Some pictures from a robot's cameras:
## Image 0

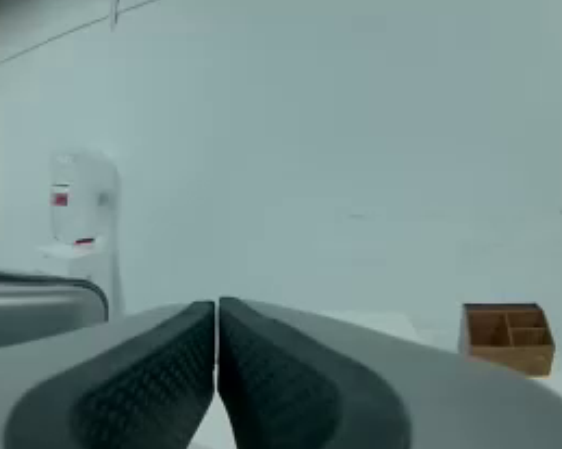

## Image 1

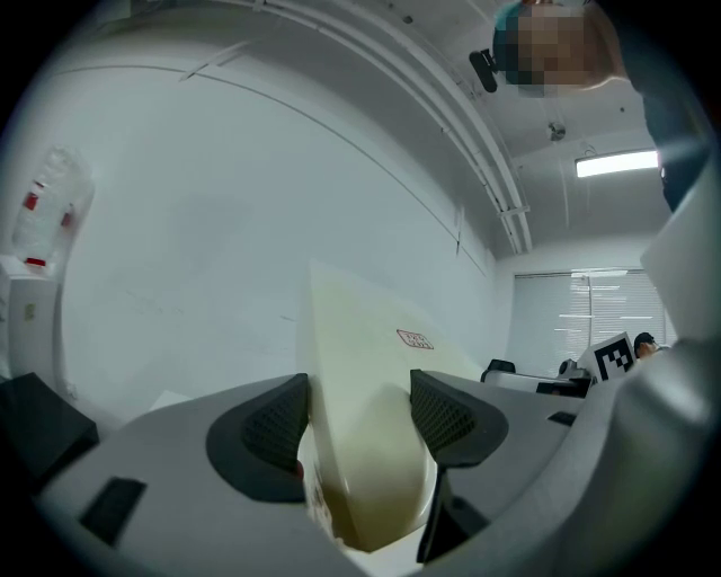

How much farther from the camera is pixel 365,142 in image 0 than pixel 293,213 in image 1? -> 0.44 m
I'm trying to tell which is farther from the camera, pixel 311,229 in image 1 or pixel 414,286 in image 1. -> pixel 414,286 in image 1
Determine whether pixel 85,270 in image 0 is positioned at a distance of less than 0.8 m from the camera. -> no
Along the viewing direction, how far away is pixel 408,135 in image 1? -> 1.21 m
